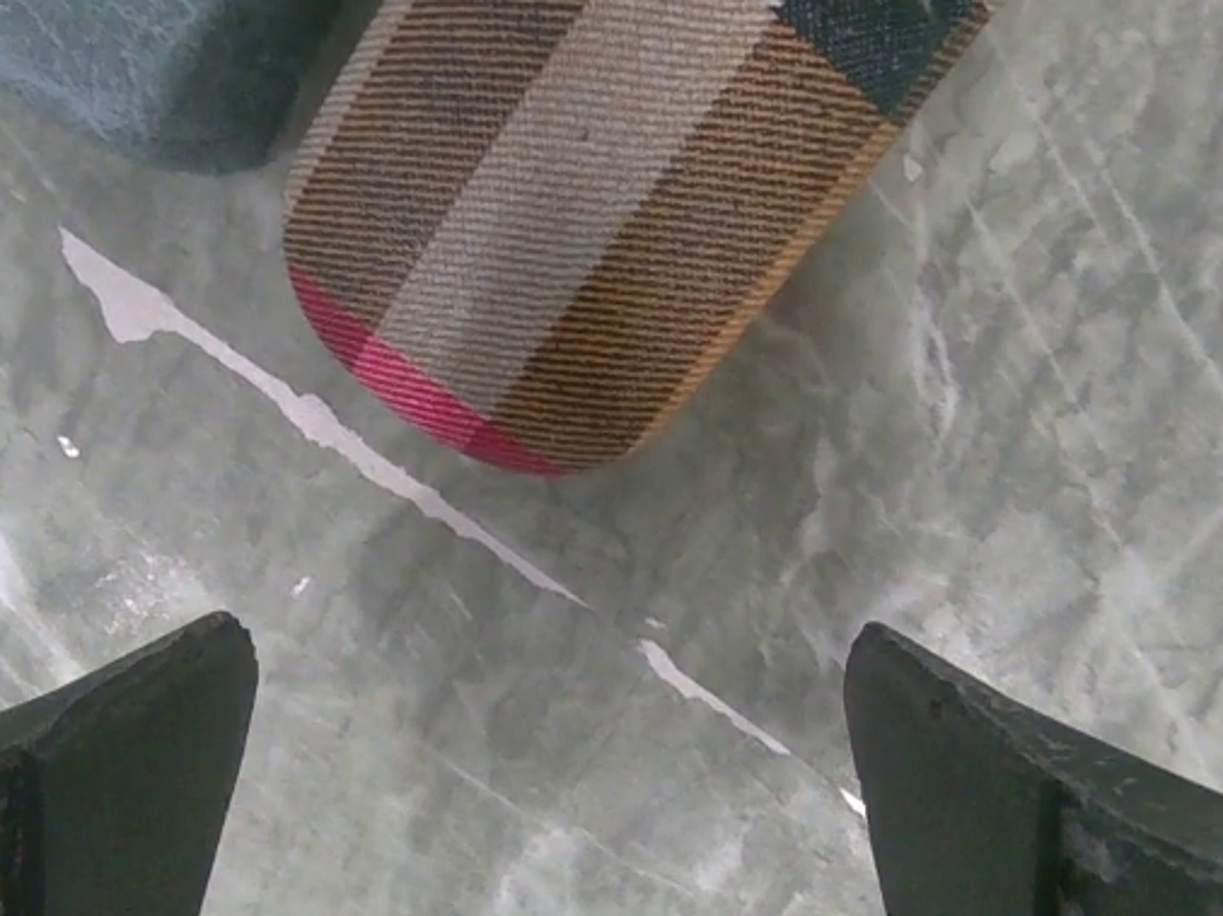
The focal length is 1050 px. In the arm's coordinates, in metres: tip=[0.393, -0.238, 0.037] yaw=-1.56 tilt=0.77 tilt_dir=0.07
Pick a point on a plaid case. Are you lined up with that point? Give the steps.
Plaid case: at (629, 93)
Spot straight below the gripper: (558, 603)
Gap right in the image ≈ 0.012 m
Gap up in the image ≈ 0.070 m
Image right, in the arm's axes = (cos(yaw), sin(yaw)) = (cos(-1.56), sin(-1.56)) = (0.011, -1.000)
Image up, in the arm's axes = (-sin(yaw), cos(yaw)) = (1.000, 0.011)
Move = gap right · image right + gap up · image up = 0.012 · (0.011, -1.000) + 0.070 · (1.000, 0.011) = (0.070, -0.011) m
Target = tip + move = (0.393, -0.238) + (0.070, -0.011) = (0.463, -0.249) m
Length of the move = √(0.070² + (-0.011)²) = 0.071 m
Lined up (within 0.02 m)? 0.071 ≥ 0.02, so no
